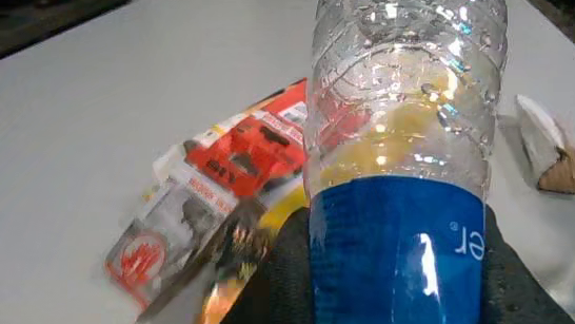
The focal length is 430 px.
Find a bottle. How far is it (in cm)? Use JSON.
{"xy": [411, 31], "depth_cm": 8.9}
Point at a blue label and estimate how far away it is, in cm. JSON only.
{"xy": [398, 242], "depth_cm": 6.4}
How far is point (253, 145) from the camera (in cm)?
21.6
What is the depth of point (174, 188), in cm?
22.1
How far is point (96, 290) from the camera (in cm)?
20.8
